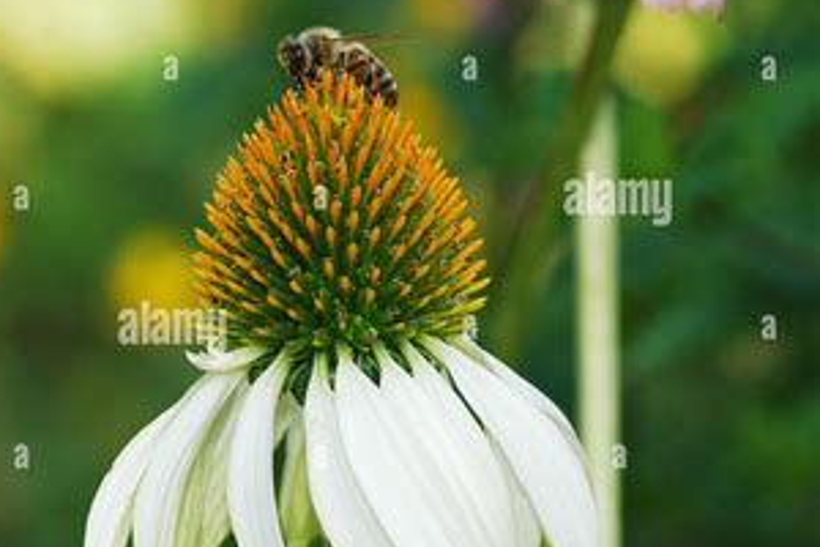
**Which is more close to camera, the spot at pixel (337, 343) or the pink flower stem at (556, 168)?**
That would be the spot at pixel (337, 343).

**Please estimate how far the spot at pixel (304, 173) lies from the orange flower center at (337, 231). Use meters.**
It comes to 0.009 m.

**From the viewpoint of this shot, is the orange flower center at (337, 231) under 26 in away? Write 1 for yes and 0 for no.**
1

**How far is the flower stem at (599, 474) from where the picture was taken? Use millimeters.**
The camera is 425 mm from the flower stem at (599, 474).

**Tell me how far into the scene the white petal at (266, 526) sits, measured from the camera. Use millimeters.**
Approximately 324 mm.

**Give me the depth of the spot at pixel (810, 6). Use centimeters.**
Roughly 54.1 cm from the viewpoint.

